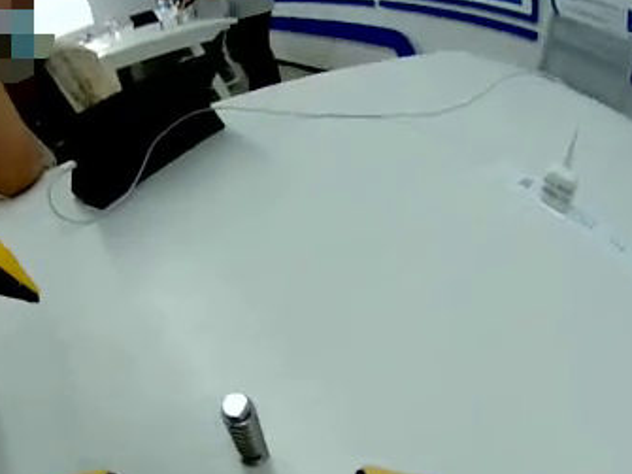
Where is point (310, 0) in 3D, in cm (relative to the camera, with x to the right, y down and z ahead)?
(4.7, -198.5, 293.0)

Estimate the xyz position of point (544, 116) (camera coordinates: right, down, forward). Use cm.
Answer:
(40.6, -21.8, 59.1)

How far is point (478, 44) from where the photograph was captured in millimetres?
2021

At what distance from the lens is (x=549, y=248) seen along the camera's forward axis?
1.050 ft

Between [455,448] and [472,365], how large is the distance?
59mm

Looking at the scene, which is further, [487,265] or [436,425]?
[487,265]

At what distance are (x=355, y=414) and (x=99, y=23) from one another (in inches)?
168.99

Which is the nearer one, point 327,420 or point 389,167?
point 327,420

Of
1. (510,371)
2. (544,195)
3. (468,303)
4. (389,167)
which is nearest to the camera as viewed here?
(510,371)

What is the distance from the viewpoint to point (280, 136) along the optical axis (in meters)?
0.509

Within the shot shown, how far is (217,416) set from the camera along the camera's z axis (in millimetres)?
209

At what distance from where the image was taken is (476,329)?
255 millimetres

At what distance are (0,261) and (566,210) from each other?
482mm

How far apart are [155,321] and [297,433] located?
0.447 feet

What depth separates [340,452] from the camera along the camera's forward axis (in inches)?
7.55

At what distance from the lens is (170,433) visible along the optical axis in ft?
0.652

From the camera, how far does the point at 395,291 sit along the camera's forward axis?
285mm

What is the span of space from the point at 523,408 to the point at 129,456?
0.787ft

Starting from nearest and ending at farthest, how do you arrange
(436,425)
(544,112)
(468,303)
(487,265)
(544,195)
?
(436,425) < (468,303) < (487,265) < (544,195) < (544,112)

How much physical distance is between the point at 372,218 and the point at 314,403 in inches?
7.37

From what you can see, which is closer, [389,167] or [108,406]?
[108,406]

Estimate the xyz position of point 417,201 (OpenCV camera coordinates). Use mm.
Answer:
(100, -36, 378)

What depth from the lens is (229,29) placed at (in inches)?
78.57
